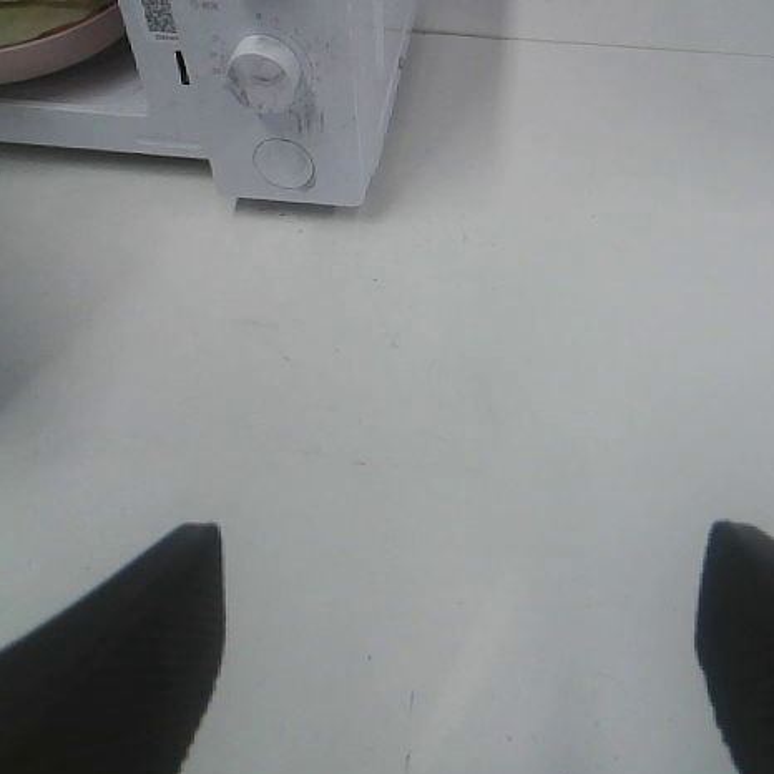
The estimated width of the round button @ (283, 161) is 1.4 inches.
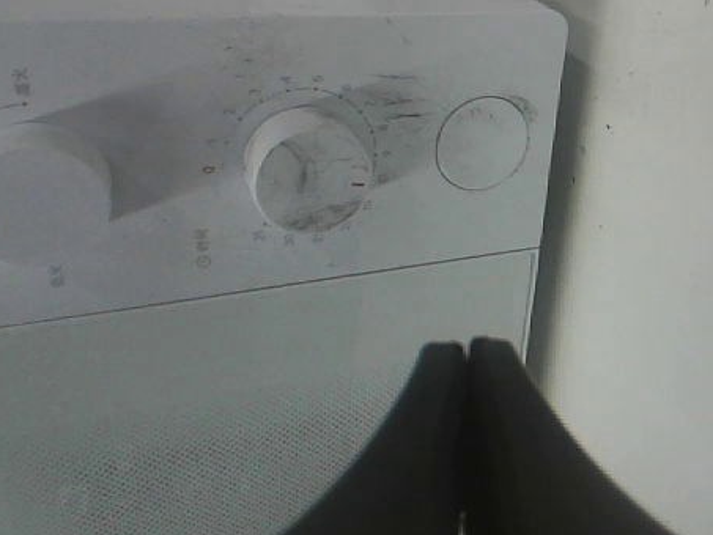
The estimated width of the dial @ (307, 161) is 1.5 inches.
